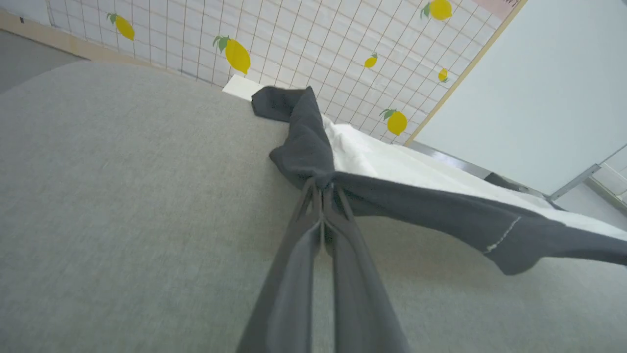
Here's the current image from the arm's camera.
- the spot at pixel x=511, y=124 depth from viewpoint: 107.8 cm
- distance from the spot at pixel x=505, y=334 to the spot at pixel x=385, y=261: 12.8 cm
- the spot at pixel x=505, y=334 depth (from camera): 20.5 cm
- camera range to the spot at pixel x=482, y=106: 102.6 cm
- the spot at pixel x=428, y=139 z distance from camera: 115.4 cm
